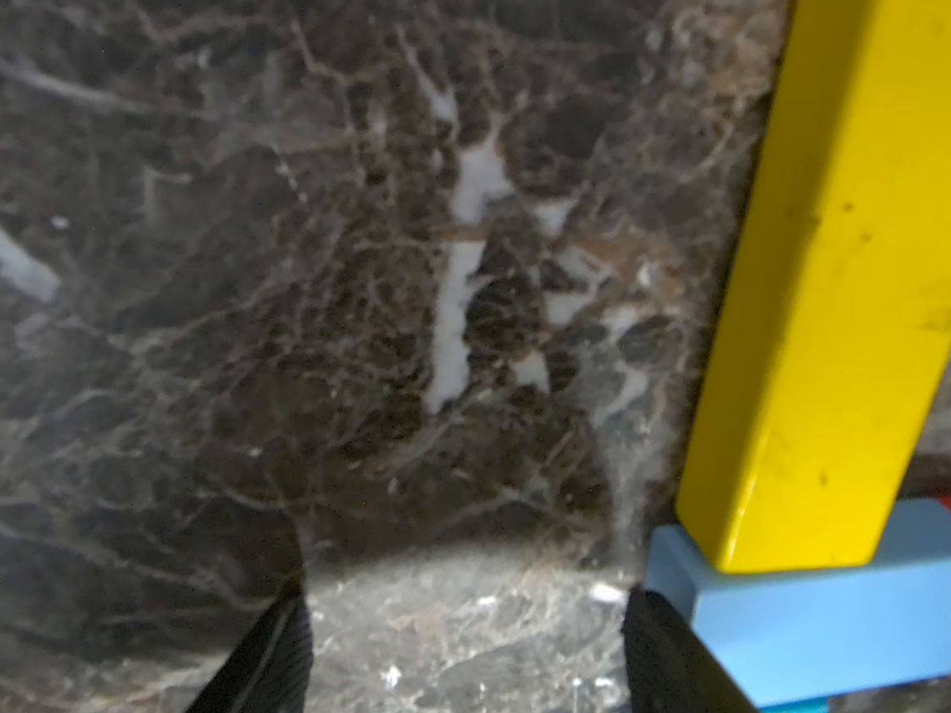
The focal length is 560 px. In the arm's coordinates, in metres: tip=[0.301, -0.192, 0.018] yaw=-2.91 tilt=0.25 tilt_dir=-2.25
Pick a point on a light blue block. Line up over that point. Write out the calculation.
Light blue block: at (806, 635)
Where the gripper would land: (456, 600)
Offset right in the picture ≈ 0.056 m
Offset up in the picture ≈ -0.001 m
Picture right, in the arm's axes = (cos(yaw), sin(yaw)) = (cos(-2.91), sin(-2.91)) = (-0.973, -0.230)
Picture up, in the arm's axes = (-sin(yaw), cos(yaw)) = (0.230, -0.973)
Move = offset right × picture right + offset up × picture up = 0.056 × (-0.973, -0.230) + (-0.001) × (0.230, -0.973) = (-0.055, -0.012) m
Goal = tip + move = (0.301, -0.192) + (-0.055, -0.012) = (0.246, -0.204) m
Distance to move = √((-0.055)² + (-0.012)²) = 0.056 m
Lined up to begin with (within 0.02 m)? 0.056 ≥ 0.02, so no
